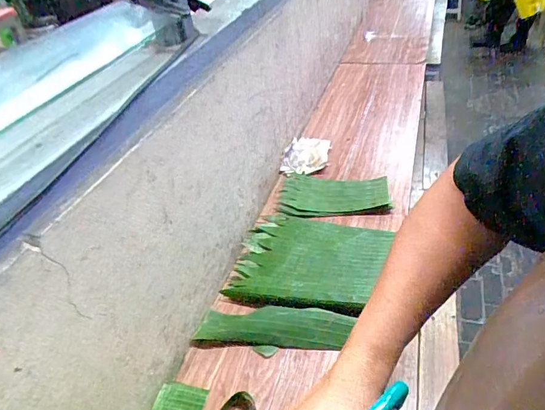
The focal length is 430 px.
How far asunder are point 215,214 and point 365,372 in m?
0.465

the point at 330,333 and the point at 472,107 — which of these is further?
the point at 472,107

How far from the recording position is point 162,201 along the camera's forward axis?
1.927 feet

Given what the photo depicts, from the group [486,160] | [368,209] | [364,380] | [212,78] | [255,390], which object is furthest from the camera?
[368,209]

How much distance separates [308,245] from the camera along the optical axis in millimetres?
812

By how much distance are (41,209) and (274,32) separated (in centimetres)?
59.4

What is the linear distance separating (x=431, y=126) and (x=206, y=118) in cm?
169.2

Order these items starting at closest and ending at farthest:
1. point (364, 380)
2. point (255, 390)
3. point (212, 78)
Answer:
1. point (364, 380)
2. point (255, 390)
3. point (212, 78)

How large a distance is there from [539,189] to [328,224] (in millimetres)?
550

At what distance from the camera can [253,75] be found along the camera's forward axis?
0.833m

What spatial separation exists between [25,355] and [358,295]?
0.456 metres

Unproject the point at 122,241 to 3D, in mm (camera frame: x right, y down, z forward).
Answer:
(-177, 43, 525)

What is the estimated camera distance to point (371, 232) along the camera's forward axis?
81.6 cm

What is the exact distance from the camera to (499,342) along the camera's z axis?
235mm

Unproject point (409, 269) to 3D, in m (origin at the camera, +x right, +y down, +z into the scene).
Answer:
(0.117, 0.054, 0.354)

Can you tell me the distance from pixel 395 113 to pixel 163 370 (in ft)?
3.034

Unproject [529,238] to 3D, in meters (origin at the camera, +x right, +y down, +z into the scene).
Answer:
(0.221, 0.029, 0.350)

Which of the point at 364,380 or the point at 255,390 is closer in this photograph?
the point at 364,380

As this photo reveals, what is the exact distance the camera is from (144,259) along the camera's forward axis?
568 mm

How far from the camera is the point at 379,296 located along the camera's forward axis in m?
0.356

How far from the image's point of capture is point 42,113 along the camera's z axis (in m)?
0.509

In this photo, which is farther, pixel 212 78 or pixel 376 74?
pixel 376 74

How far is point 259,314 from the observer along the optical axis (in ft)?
2.301
